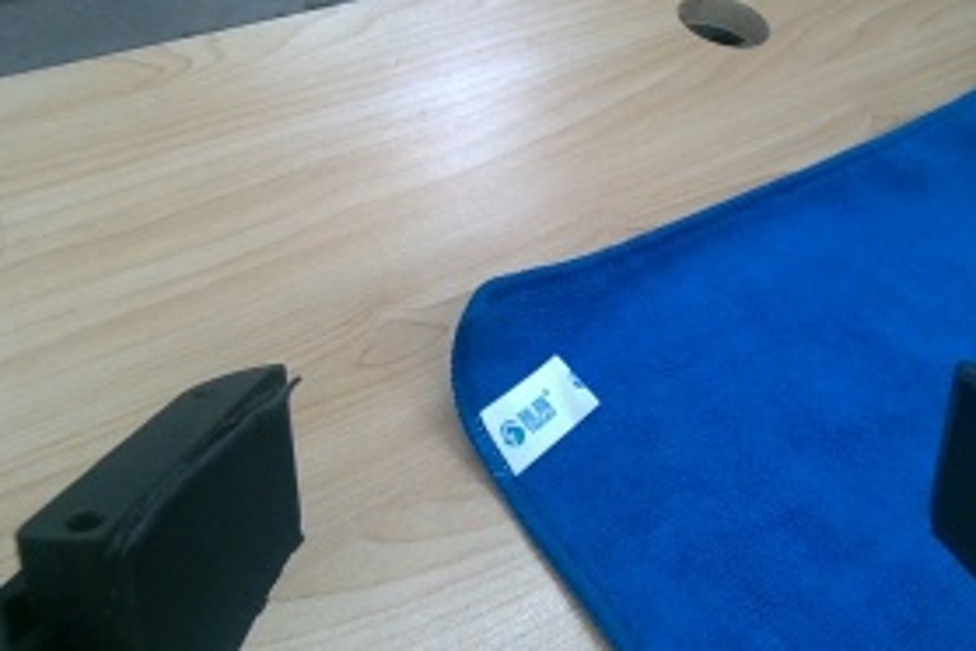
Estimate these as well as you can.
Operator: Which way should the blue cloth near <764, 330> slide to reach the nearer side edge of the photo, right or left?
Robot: Right.
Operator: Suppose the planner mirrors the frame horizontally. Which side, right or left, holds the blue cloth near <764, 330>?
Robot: Left.
